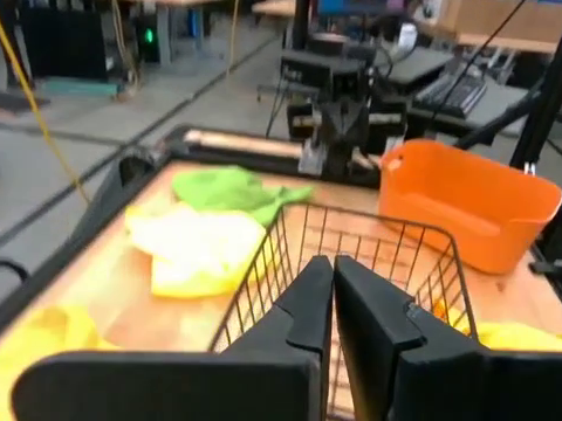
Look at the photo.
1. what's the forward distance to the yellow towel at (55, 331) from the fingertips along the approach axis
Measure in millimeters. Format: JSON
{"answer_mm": 243}
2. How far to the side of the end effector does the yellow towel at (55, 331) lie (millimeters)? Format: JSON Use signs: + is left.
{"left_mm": 274}
